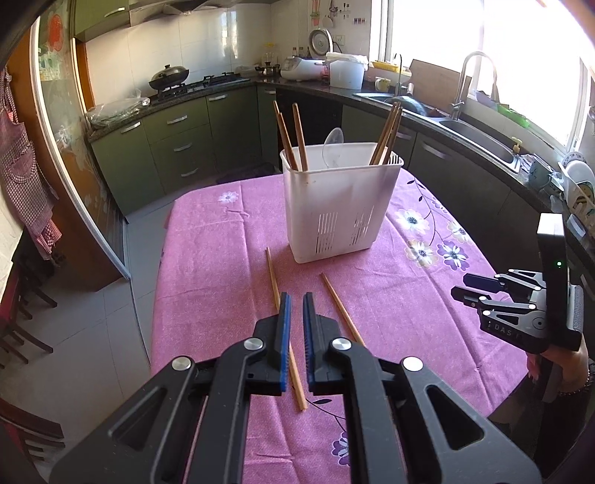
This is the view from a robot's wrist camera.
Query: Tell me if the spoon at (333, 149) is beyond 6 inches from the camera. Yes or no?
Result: yes
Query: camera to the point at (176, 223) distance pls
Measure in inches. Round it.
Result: 16 inches
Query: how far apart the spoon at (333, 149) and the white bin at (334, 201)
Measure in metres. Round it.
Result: 0.07 metres
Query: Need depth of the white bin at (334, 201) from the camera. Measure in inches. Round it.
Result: 10 inches
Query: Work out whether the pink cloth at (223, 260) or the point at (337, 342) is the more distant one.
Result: the pink cloth at (223, 260)
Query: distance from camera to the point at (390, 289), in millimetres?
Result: 307 millimetres
